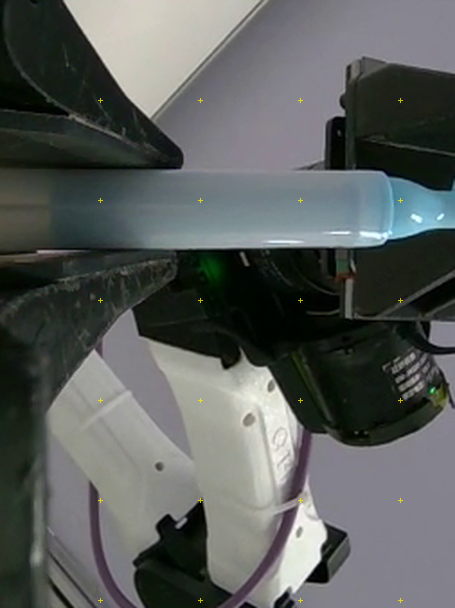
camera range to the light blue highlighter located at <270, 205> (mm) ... 123
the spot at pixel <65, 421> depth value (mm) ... 495
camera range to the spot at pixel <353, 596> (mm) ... 736
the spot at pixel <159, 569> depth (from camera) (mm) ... 471
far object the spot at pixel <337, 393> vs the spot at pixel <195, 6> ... spot at pixel <195, 6>
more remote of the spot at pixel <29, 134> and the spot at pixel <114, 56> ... spot at pixel <114, 56>
